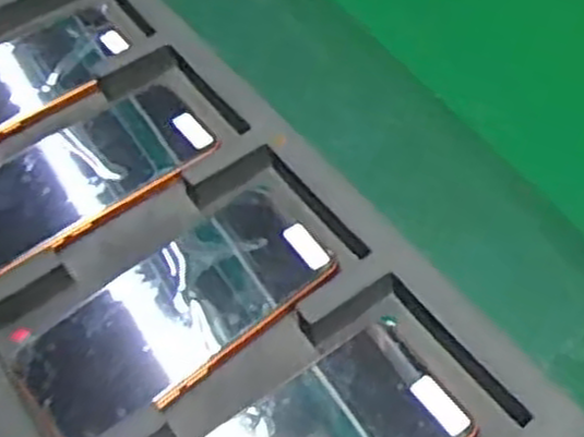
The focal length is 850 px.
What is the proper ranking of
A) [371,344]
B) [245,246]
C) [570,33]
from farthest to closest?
[570,33] > [245,246] > [371,344]

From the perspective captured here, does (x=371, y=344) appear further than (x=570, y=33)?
No

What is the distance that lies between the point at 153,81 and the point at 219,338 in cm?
20.7

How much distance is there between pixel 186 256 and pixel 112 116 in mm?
142

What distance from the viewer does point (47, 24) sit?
2.052ft

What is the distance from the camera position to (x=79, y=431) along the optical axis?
405mm

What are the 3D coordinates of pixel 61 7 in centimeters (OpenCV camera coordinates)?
(-16.8, -15.5, 62.9)

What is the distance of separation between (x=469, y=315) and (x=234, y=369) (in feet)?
0.398

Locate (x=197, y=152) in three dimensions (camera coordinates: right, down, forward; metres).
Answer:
(-0.058, -0.041, 0.521)

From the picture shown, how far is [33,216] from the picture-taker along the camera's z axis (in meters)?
0.505

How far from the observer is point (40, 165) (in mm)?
528

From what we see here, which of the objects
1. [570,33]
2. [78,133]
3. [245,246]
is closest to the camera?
[245,246]

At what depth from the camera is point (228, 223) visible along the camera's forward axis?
1.581 feet

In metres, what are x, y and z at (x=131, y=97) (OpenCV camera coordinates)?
(-0.105, -0.080, 0.565)

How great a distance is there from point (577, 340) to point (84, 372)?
0.903 ft

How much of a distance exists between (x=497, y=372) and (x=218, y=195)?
193 mm

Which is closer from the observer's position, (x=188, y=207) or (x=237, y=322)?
(x=237, y=322)

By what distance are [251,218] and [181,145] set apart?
7.7 cm

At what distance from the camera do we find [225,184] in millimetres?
500

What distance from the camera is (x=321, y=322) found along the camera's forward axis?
43.0 cm

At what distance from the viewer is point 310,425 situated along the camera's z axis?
0.399 metres

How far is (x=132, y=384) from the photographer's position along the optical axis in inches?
16.65

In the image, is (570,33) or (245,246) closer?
(245,246)
